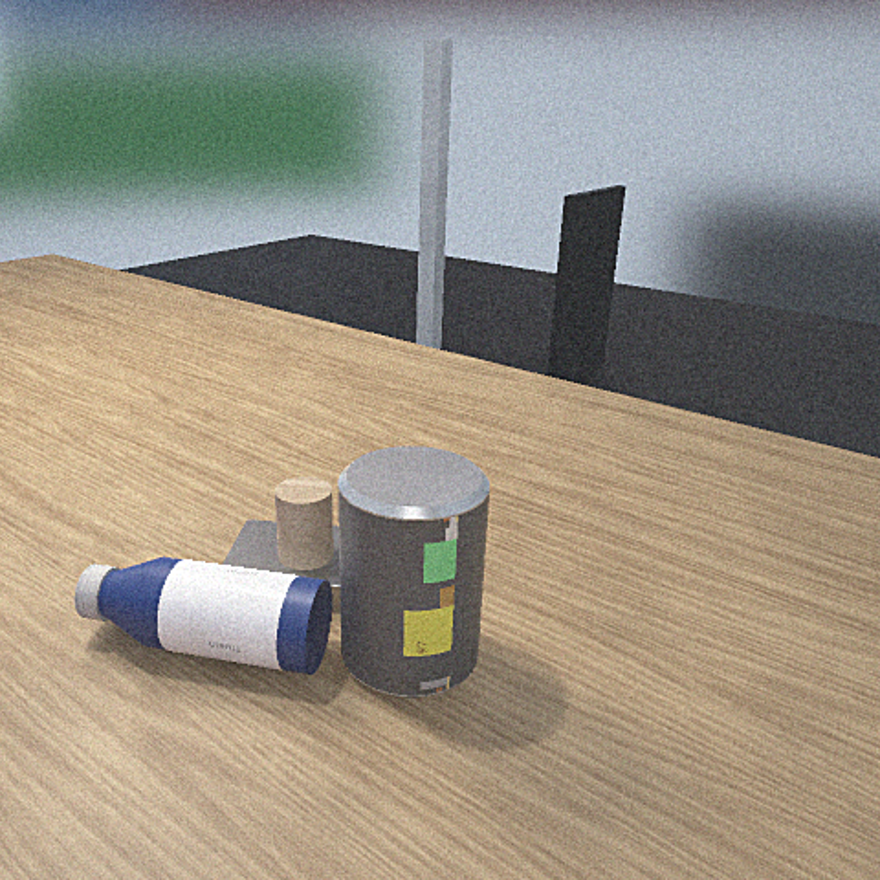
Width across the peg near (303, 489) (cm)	3.4
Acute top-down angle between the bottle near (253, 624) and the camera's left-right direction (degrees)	9
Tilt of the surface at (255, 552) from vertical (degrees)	90
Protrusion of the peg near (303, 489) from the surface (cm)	4.5
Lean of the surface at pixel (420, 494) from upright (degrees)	90
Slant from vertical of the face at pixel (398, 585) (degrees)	0
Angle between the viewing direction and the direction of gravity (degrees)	66
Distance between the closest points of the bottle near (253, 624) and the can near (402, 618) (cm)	0.8
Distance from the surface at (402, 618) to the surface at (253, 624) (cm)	7.7
